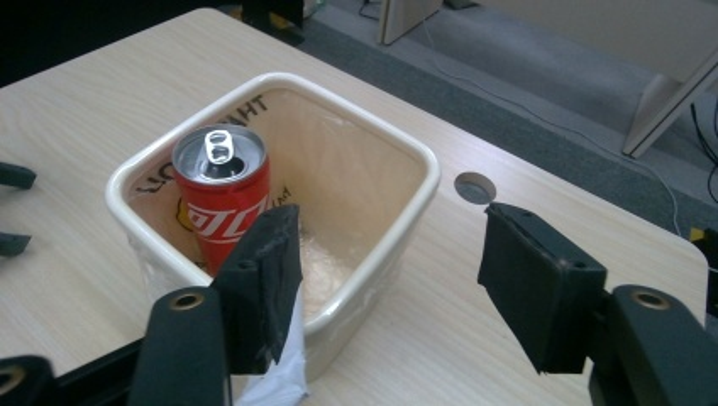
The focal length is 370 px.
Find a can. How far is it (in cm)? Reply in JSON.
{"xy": [222, 192], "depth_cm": 20.7}
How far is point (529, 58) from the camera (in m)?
1.868
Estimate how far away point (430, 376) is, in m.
0.300
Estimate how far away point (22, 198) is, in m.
0.367
